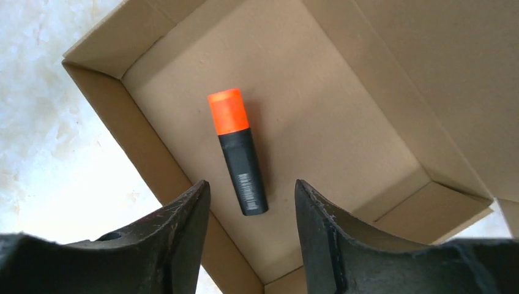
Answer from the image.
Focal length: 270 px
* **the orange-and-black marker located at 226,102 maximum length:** 10.6 cm
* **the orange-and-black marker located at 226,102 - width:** 2.5 cm
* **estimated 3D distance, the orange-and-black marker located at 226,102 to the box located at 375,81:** 11.8 cm
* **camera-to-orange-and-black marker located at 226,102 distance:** 21.3 cm
